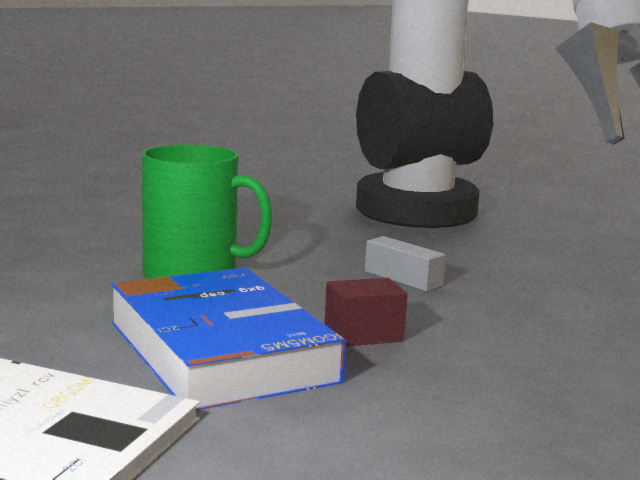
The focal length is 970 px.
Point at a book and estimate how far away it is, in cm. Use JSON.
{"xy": [226, 337], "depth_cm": 66.8}
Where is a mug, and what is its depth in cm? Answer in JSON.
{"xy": [195, 210], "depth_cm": 84.5}
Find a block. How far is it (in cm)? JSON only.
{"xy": [405, 263], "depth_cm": 88.8}
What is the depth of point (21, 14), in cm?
396.9
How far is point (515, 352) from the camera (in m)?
0.751
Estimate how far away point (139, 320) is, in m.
0.709
